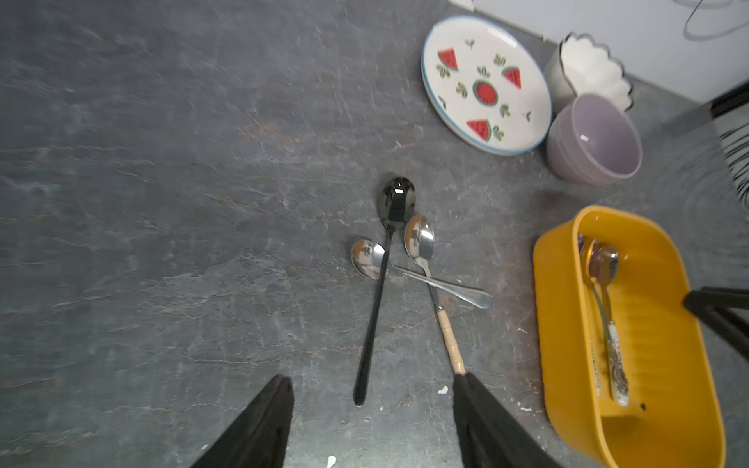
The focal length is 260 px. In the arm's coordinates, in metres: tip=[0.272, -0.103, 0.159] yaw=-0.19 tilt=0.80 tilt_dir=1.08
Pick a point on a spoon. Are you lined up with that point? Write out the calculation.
Spoon: at (396, 202)
Going straight down, the gripper lands at: (321, 345)
Gap right in the image ~ 0.068 m
Gap up in the image ~ 0.130 m
Image right, in the arm's axes = (cos(yaw), sin(yaw)) = (cos(-0.19), sin(-0.19)) = (0.982, -0.189)
Image up, in the arm's axes = (-sin(yaw), cos(yaw)) = (0.189, 0.982)
Move = gap right * image right + gap up * image up = 0.068 * (0.982, -0.189) + 0.130 * (0.189, 0.982) = (0.091, 0.115) m
Target = tip + move = (0.272, -0.103) + (0.091, 0.115) = (0.363, 0.012) m
Distance to move = sqrt(0.091**2 + 0.115**2) = 0.147 m
Lined up (within 0.02 m)? 0.147 >= 0.02, so no
